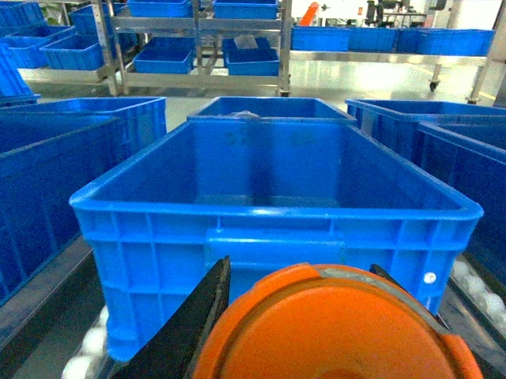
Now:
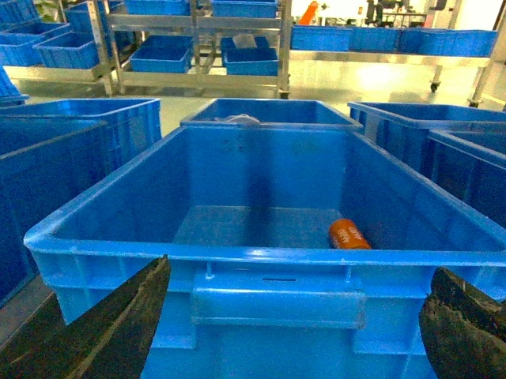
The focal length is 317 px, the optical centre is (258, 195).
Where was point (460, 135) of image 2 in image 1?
[446, 127]
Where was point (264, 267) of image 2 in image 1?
[263, 222]
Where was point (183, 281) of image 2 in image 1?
[197, 236]
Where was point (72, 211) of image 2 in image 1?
[103, 183]
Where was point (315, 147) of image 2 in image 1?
[312, 139]
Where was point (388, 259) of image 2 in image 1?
[363, 214]
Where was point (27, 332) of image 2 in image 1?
[58, 296]
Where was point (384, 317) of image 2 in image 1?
[363, 266]
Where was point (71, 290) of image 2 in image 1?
[106, 244]
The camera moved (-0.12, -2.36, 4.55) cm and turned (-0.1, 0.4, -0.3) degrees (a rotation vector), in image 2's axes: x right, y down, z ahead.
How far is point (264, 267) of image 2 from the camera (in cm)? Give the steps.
In image 1: (263, 222)
Lens distortion: small
Corrected for the turn = (263, 222) rotated by (0.1, -0.4, 0.3) degrees = (261, 221)
Shift in y = 221 - 267 = -46 px
Pixels from centre = 221 - 195 = 26 px
Depth = (focal length × move down - pixels from centre × move ahead) / shift = (317 × (-2.36) - 26 × 4.55) / (-46) = (-748.12 - 118.3) / (-46) = -866.42 / (-46) = 18.8 cm
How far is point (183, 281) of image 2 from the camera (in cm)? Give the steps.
In image 1: (197, 236)
Lens distortion: small
Corrected for the turn = (197, 236) rotated by (0.1, -0.4, 0.3) degrees = (195, 235)
Shift in y = 235 - 281 = -46 px
Pixels from centre = 235 - 195 = 40 px
Depth = (focal length × move down - pixels from centre × move ahead) / shift = (317 × (-2.36) - 40 × 4.55) / (-46) = (-748.12 - 182) / (-46) = -930.12 / (-46) = 20.2 cm
